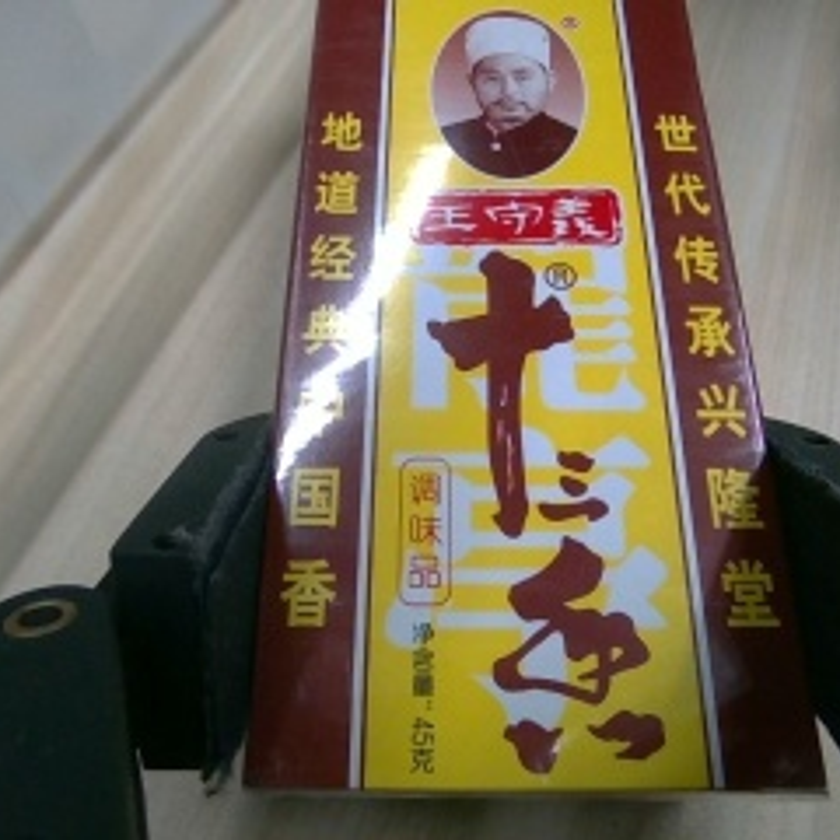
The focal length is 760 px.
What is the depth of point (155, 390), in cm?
11.6
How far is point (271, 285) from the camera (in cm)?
12.5
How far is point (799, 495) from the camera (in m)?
0.074
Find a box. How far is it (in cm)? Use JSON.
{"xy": [530, 614], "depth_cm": 7.1}
